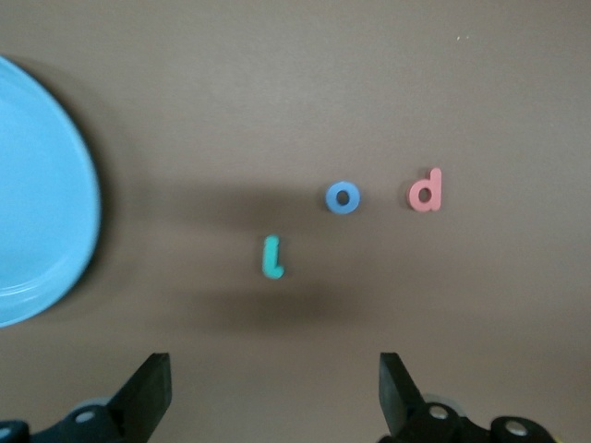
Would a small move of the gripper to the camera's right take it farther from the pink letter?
No.
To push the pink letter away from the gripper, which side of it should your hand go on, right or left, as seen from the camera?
Left.
